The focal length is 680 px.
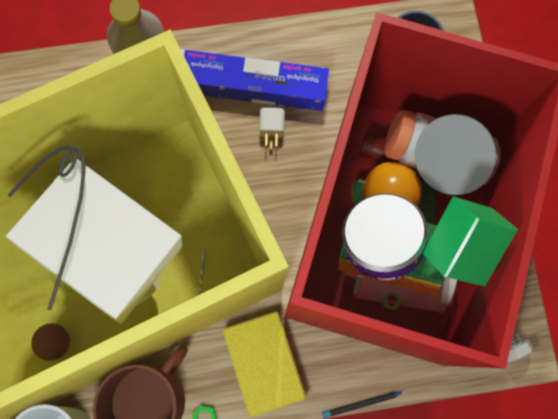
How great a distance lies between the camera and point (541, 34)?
1.882 metres

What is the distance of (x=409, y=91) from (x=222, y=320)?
1.162 ft

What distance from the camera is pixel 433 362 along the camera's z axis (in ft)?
2.697

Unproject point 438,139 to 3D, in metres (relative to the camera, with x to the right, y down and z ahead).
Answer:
(0.172, -0.076, 0.739)

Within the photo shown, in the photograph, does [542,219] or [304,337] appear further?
[542,219]

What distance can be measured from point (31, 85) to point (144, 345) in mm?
410

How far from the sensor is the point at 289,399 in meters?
0.779

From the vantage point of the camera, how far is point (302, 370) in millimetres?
819

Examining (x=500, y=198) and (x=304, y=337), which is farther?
(x=304, y=337)

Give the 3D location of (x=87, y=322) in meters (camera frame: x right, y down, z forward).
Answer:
(-0.230, 0.136, 0.823)

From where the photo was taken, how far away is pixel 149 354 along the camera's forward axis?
807 mm

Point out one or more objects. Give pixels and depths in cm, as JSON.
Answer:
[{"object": "can", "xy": [384, 236], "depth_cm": 68.2}, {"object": "nut", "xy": [393, 297], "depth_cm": 76.4}, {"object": "ball", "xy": [50, 342], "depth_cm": 77.6}, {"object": "mug", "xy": [143, 391], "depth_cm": 80.6}]

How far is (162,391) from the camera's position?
31.77 inches

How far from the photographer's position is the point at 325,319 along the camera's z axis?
677mm

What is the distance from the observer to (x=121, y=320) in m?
0.678

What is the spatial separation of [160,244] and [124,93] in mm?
175

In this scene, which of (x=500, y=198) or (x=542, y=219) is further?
(x=542, y=219)

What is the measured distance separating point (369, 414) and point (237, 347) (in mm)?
969
